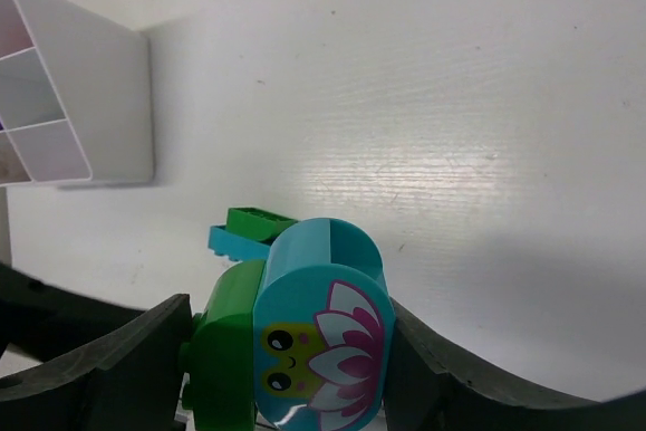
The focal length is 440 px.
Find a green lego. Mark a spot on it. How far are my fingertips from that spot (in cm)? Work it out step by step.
Where the fingertips would meet: at (281, 307), depth ≈ 14.9 cm
Green lego: at (218, 355), depth ≈ 12.3 cm
Forward = object depth - fingertip depth = 12.3 - 14.9 = -2.6 cm
Right of the fingertips ≈ -1.7 cm
Down from the fingertips ≈ 1.0 cm
Distance = √(forward² + right² + down²) = √((-2.6)² + (-1.7)² + 1.0²) = 3.3 cm
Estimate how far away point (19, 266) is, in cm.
59.3
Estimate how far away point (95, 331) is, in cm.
18.5
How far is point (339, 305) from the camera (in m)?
0.11
